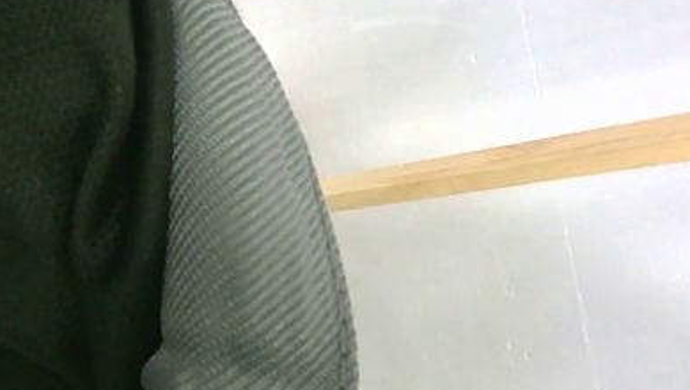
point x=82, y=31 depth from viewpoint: 0.072 m.
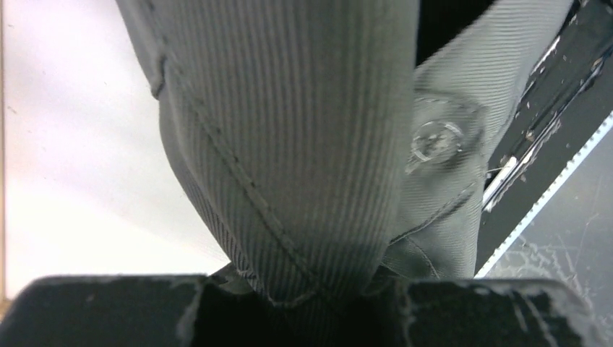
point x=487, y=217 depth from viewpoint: 0.403 m.
